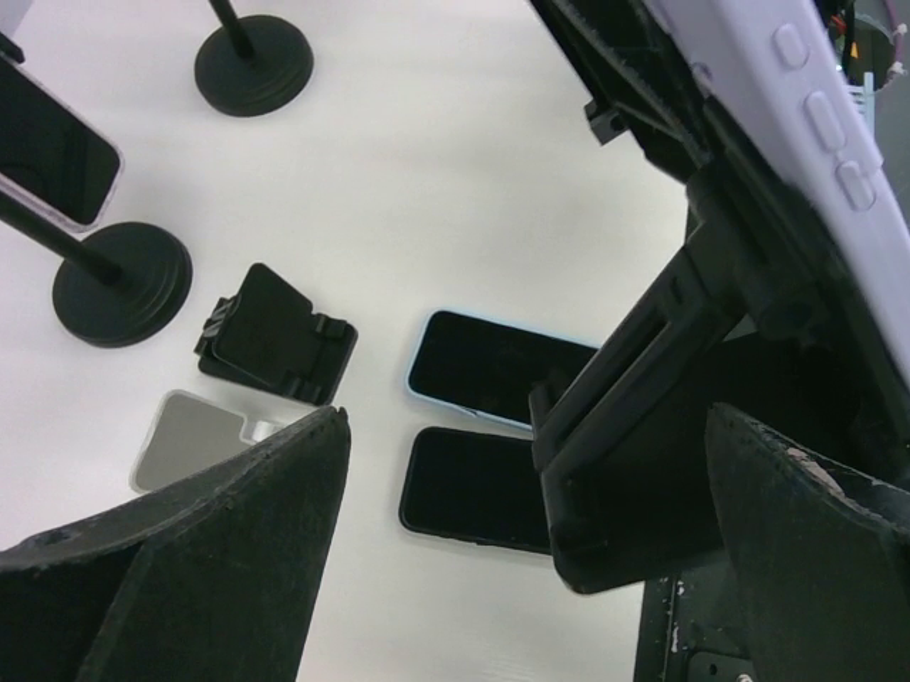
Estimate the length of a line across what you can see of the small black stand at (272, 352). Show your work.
Real size: about 7.3 cm
Edges: (257, 388), (298, 291)
Size in the image = sqrt((298 - 257)^2 + (388 - 291)^2) = 105 px
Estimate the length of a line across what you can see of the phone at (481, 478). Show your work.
Real size: about 7.3 cm
Edges: (472, 541), (488, 436)
Size in the image = sqrt((488 - 472)^2 + (541 - 436)^2) = 106 px
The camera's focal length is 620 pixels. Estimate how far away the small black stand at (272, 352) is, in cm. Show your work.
Distance from the camera = focal length * real size / size in the image = 620 * 7.3 / 105 = 43.1 cm
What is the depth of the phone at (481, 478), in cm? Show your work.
Distance from the camera = focal length * real size / size in the image = 620 * 7.3 / 106 = 42.7 cm
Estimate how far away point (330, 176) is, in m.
0.544
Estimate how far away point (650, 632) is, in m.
0.405
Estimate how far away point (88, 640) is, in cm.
6.2
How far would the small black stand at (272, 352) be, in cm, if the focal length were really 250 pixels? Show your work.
Distance from the camera = focal length * real size / size in the image = 250 * 7.3 / 105 = 17.4 cm
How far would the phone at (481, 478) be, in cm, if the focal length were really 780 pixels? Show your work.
Distance from the camera = focal length * real size / size in the image = 780 * 7.3 / 106 = 53.7 cm
